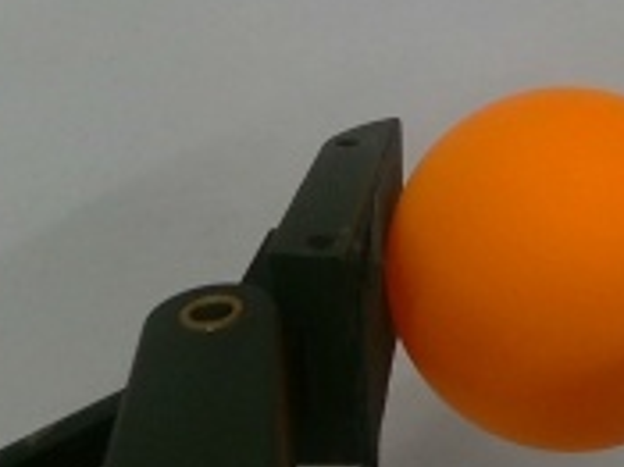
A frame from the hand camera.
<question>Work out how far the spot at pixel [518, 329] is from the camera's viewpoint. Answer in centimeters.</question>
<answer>7.5 centimeters</answer>
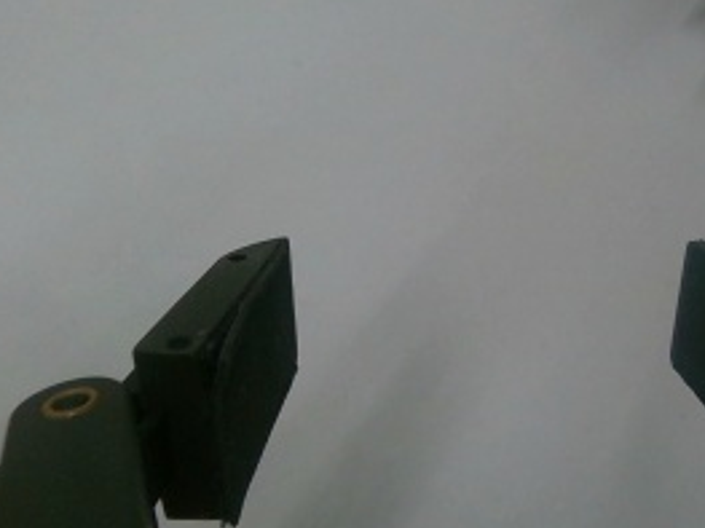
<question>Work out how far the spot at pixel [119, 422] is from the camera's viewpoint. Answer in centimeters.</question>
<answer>6.7 centimeters</answer>
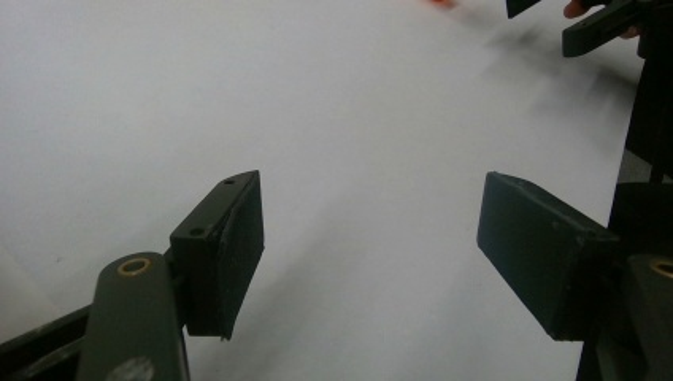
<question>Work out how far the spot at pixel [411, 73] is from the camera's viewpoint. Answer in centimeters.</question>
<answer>24.7 centimeters</answer>
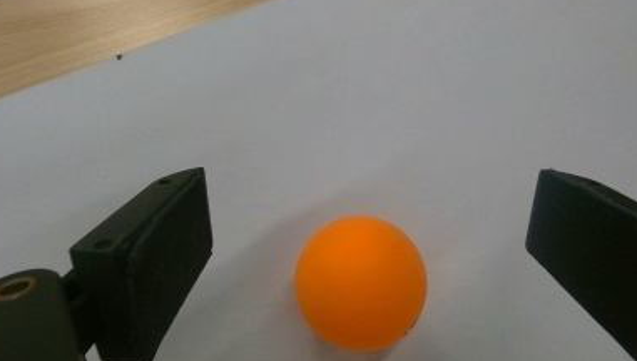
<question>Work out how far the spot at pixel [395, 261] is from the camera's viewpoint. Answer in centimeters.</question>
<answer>10.1 centimeters</answer>
